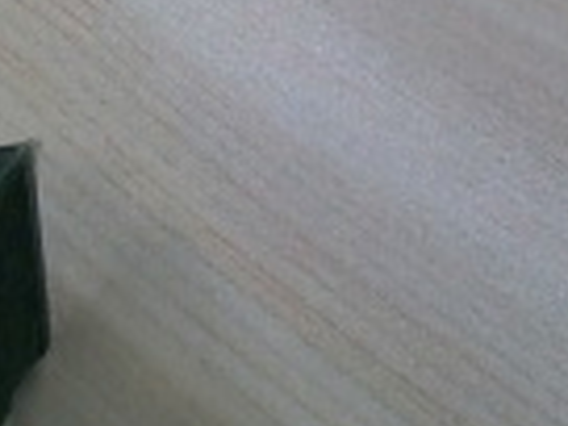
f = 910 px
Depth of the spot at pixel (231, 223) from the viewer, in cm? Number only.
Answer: 10.6
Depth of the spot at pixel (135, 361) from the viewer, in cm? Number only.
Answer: 10.2
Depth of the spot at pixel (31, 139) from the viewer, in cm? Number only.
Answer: 11.3
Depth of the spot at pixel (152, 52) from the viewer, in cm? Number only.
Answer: 11.6
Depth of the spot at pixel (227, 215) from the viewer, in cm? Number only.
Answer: 10.7
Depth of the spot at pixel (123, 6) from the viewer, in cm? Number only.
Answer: 11.9
